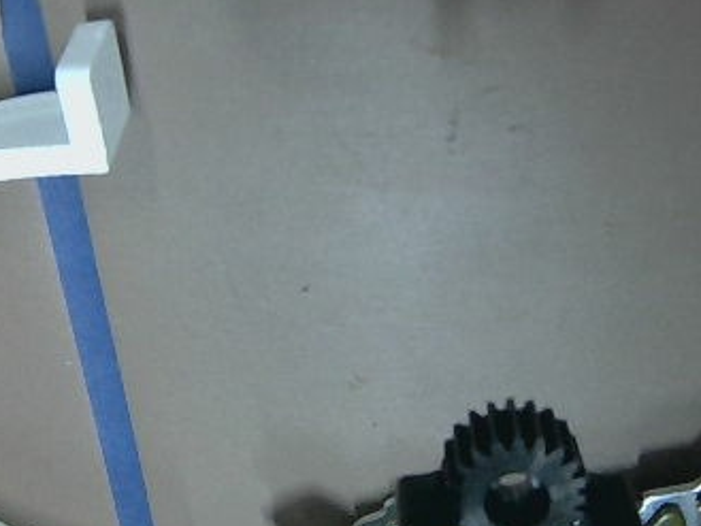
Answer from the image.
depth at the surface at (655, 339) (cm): 25.9
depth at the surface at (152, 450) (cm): 28.8
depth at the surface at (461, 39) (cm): 21.8
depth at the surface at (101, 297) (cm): 26.1
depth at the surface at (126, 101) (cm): 22.8
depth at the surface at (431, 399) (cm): 27.4
